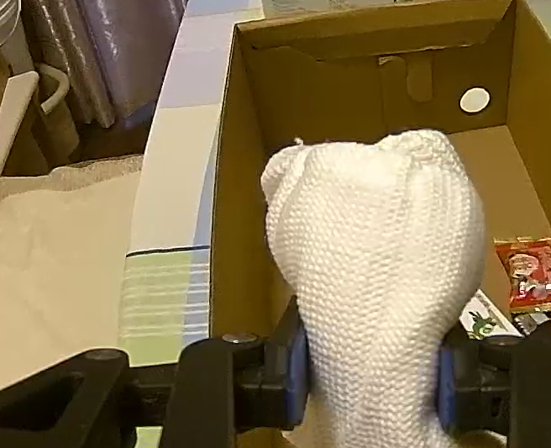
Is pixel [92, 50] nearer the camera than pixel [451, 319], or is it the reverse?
pixel [451, 319]
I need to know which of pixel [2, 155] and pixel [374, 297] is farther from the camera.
pixel [2, 155]
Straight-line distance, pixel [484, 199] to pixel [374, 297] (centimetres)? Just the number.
36.6
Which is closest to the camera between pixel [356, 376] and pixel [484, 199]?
pixel [356, 376]
